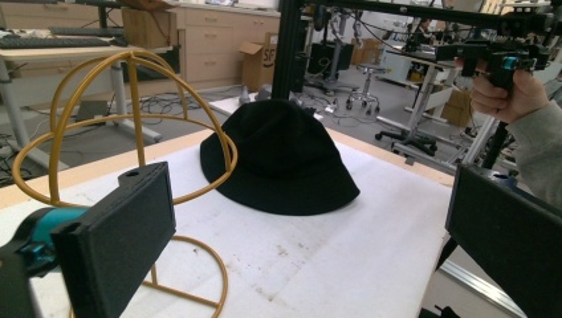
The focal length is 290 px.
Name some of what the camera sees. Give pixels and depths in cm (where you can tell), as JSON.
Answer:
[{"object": "hat", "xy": [279, 159], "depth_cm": 50.0}, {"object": "stand", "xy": [137, 105]}]

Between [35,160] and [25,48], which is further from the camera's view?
[35,160]

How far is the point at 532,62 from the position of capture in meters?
0.382

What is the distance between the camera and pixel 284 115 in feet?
1.609

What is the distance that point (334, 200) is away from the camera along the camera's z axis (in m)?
0.502

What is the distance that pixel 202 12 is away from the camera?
100.80 inches

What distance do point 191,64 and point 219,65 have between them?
0.335m

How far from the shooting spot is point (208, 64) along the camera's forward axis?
111.35 inches

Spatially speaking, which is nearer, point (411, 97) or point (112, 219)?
point (112, 219)

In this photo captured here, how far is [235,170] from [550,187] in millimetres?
528

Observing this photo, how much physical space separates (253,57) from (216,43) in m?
0.394

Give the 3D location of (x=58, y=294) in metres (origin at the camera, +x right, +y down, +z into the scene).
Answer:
(-0.232, 0.144, 0.299)

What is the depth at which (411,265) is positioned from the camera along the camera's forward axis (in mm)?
406

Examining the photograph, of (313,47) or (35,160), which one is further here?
(313,47)

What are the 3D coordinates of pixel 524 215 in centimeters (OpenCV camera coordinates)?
(6.2, 1.4, 7.2)

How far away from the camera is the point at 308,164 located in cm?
50.9

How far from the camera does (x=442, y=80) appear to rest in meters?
3.151

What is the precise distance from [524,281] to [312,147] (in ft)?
1.429
